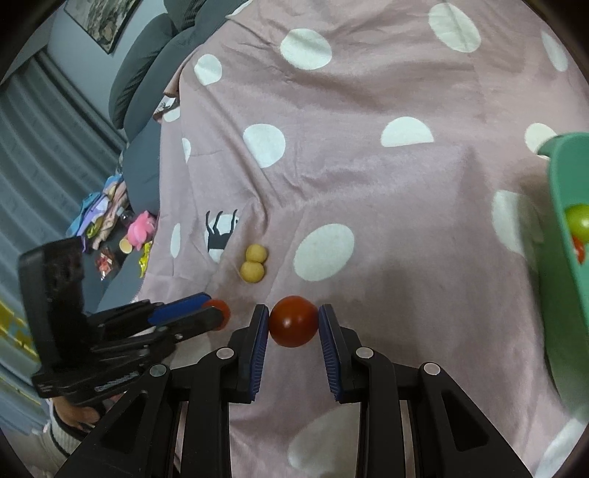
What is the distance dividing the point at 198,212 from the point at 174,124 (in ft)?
0.877

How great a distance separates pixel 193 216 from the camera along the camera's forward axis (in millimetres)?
373

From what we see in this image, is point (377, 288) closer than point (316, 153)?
Yes

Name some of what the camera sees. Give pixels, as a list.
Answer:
- green fruit (578, 221)

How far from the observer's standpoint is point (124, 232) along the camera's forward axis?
0.771 metres

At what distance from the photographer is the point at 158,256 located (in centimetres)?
44.6

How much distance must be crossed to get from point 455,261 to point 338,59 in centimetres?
26.5

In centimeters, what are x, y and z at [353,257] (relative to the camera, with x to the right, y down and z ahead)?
(5.6, 0.5, 20.6)

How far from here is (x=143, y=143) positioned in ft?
1.899

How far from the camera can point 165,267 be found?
0.425m

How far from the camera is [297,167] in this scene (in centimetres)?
28.4

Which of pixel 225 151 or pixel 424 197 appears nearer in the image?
pixel 424 197

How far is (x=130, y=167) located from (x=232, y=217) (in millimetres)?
714

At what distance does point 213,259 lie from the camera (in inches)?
12.64

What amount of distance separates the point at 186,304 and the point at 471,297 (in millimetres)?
219

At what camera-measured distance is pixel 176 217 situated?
43.0cm

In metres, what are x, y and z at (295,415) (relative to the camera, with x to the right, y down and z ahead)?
(0.001, 0.113, 0.128)

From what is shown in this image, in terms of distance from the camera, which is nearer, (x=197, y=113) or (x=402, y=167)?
(x=402, y=167)
